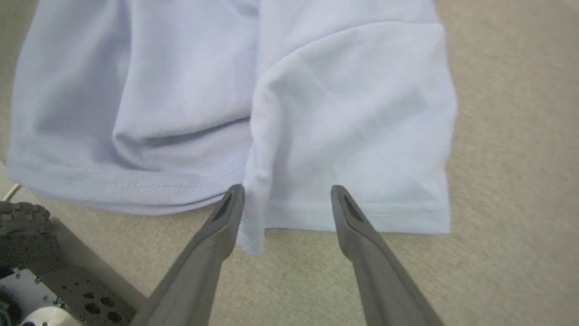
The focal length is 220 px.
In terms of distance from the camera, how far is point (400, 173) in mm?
131

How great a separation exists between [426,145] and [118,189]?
0.18 meters

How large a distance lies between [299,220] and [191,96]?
10.0 centimetres

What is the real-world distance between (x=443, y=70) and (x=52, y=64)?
25.1 cm

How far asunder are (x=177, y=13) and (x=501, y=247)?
267 millimetres

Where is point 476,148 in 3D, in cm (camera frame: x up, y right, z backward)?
(0.9, 12.7, -14.7)

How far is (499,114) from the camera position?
15.5 cm

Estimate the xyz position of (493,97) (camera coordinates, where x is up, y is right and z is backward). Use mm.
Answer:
(48, 151, -158)

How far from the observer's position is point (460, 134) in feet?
0.49

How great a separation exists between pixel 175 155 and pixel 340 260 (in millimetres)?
121

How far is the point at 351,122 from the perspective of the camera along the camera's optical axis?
0.13m

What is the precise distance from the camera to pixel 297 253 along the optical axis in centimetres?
13.8

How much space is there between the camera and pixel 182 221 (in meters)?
0.14

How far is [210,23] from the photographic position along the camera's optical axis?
0.15 meters

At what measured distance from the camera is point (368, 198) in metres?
0.13

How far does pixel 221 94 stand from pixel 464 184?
16.5 centimetres

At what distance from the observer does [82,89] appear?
13.8 centimetres

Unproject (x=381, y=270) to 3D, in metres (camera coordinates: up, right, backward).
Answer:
(-0.032, 0.028, -0.065)
